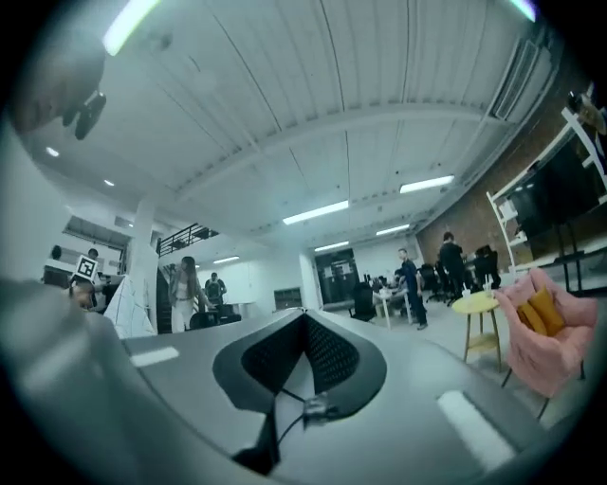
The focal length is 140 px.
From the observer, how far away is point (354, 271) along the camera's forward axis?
4690 mm

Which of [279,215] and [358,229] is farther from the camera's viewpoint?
[358,229]

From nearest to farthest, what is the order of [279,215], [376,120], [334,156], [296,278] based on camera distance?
[376,120] < [334,156] < [279,215] < [296,278]

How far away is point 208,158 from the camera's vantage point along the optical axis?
140.5 centimetres

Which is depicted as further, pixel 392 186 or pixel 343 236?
pixel 343 236

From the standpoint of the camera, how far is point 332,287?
4767 millimetres

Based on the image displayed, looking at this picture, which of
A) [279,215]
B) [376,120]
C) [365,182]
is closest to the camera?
[376,120]

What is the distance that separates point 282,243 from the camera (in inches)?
171.93

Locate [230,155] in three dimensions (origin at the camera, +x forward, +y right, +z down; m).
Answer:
(1.454, -0.923, -0.984)

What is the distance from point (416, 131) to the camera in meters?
1.360

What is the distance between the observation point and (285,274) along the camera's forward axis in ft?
13.354

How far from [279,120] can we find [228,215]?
2083mm

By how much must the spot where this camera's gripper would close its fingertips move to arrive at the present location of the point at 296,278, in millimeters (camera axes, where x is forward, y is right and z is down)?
(3865, -322, 1097)

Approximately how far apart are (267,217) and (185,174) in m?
1.761

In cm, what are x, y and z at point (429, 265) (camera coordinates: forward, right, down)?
(357.5, 372.2, 86.1)

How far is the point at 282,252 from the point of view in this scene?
4.298 meters

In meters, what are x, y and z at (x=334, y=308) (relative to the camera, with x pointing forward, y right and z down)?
(4.750, 0.942, 2.526)

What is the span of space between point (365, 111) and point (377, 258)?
441.6 centimetres

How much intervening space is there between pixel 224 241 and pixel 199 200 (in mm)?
1969

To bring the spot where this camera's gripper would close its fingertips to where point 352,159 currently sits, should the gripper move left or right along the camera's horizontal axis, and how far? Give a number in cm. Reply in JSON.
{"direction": "right", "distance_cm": 64.1}

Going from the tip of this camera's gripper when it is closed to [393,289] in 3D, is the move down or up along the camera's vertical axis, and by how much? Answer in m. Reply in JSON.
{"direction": "down", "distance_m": 1.021}

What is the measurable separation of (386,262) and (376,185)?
10.143 ft

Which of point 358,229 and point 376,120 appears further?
point 358,229

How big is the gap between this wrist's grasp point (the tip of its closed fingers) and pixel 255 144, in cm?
153.8

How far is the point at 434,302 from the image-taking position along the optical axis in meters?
2.893

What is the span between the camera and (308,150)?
1619 mm

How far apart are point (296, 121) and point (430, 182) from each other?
2.272 m
